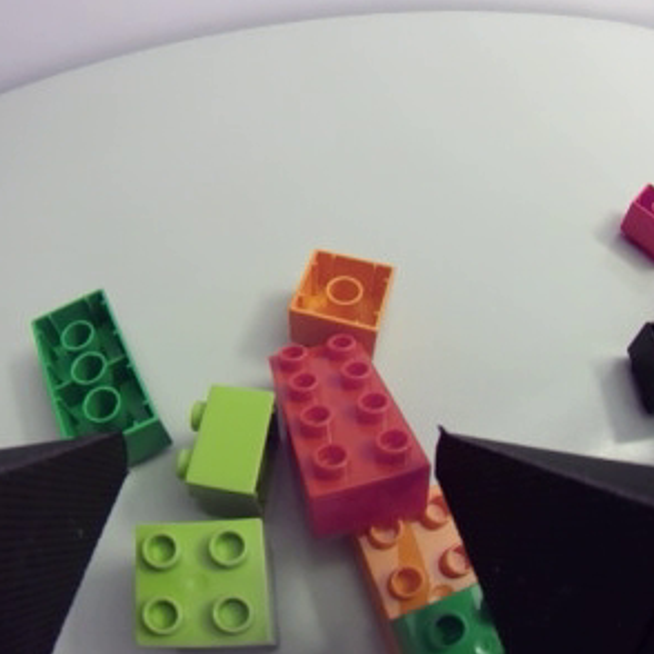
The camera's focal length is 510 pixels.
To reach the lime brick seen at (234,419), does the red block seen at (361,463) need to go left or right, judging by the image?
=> Left
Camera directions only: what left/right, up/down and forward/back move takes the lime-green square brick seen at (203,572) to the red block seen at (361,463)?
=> 1.5 inches right, 0.9 inches up, 0.6 inches forward
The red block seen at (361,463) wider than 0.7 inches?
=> Yes
